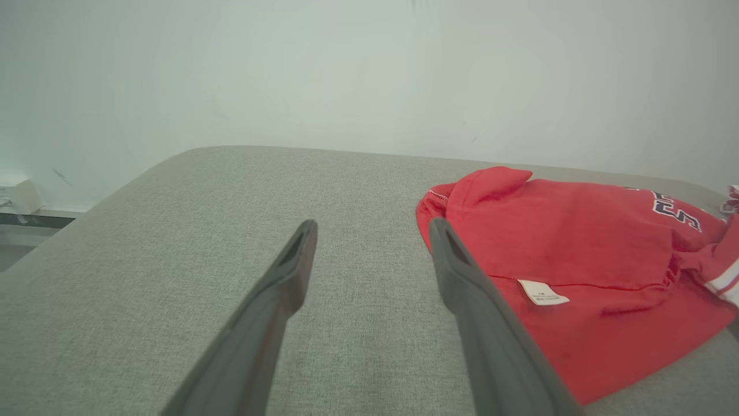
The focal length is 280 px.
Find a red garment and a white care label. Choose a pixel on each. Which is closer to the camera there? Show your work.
Red garment: at (627, 250), depth ≈ 25.3 cm
White care label: at (537, 289), depth ≈ 22.2 cm
Comparison: 22.2 < 25.3
Closer: white care label
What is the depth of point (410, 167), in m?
0.43
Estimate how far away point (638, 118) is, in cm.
62.8
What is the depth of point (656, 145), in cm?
66.2
